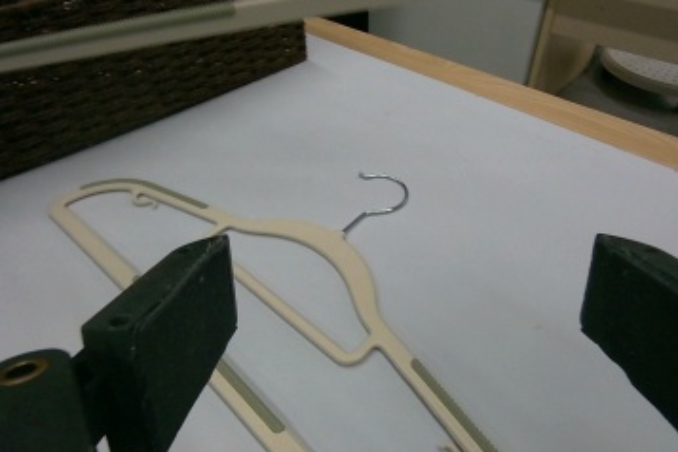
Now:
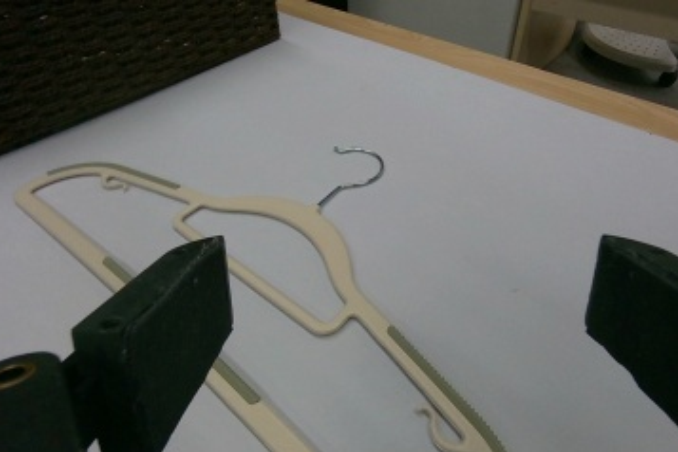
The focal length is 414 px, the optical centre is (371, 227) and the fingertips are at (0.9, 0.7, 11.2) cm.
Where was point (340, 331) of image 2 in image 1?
[364, 361]
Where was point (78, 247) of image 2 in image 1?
[109, 264]
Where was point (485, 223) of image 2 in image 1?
[507, 256]
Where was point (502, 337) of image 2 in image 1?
[524, 375]
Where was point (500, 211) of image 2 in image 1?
[521, 245]
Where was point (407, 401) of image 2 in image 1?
[429, 437]
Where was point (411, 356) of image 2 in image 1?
[434, 391]
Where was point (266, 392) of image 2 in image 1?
[289, 420]
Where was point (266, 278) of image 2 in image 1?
[292, 304]
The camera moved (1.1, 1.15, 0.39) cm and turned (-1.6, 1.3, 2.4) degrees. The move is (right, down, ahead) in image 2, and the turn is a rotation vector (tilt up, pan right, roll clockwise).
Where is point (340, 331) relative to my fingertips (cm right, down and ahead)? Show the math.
In image 1: (364, 361)
Lens distortion: small
Without the rotation = (364, 361) rotated by (1.6, -1.3, -2.4) degrees = (360, 349)
Parallax in x = 360 − 340 = 20 px
Pixels from centre = 360 − 371 = -11 px
Depth = (focal length × move right − pixels from centre × move ahead) ÷ parallax = (414 × 1.1 − (-11) × 0.39) ÷ 20 = (455.4 − (-4.29)) ÷ 20 = 459.69 ÷ 20 = 23.0 cm
Right of the camera = (x − centre x) × depth ÷ focal length = (340 − 371) × 23.0 ÷ 414 = -1.7 cm
Down from the camera = (y − centre y) × depth ÷ focal length = (331 − 227) × 23.0 ÷ 414 = 5.8 cm
From the fingertips = (right, down, depth) − fingertips = (-1.7, 5.8, 23.0) − (0.9, 0.7, 11.2) = (-2.6, 5.1, 11.8) cm
Between the fingers? no
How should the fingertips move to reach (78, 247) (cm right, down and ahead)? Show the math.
In image 1: (109, 264)
Lens distortion: small
Without the rotation = (109, 264) rotated by (1.6, -1.3, -2.4) degrees = (98, 264)
Parallax in x = 98 − 78 = 20 px
Pixels from centre = 98 − 371 = -273 px
Depth = (focal length × move right − pixels from centre × move ahead) ÷ parallax = (414 × 1.1 − (-273) × 0.39) ÷ 20 = (455.4 − (-106.47)) ÷ 20 = 561.87 ÷ 20 = 28.1 cm
Right of the camera ≈ -20.1 cm
Down from the camera ≈ 1.4 cm
From the fingertips = (right, down, depth) − fingertips = (-20.1, 1.4, 28.1) − (0.9, 0.7, 11.2) = (-21.0, 0.7, 16.9) cm
Between the fingers? no
